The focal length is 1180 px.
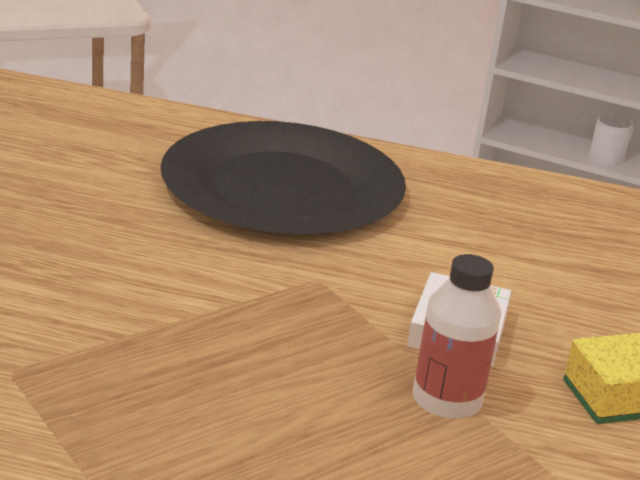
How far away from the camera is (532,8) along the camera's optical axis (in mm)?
2740

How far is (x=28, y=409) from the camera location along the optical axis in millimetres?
837

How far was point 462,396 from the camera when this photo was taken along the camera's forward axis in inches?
34.10

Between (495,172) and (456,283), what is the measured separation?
434mm

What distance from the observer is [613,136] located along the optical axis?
2637 millimetres

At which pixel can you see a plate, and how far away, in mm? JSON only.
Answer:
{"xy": [283, 177], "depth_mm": 1180}

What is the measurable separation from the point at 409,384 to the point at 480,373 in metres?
0.068

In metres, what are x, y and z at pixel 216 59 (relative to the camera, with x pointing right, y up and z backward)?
(-0.308, 0.536, -3.499)

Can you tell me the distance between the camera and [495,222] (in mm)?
1151

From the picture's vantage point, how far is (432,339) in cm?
85.4

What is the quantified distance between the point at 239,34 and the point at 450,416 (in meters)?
2.951

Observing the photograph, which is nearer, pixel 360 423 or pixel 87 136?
pixel 360 423

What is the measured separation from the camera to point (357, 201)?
114.5cm

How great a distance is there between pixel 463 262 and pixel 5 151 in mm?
546

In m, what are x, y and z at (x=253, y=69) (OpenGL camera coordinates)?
(-0.195, 0.501, -3.461)

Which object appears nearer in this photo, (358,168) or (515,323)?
(515,323)

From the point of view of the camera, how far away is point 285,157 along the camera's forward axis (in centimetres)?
122.0

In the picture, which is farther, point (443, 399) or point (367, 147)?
point (367, 147)
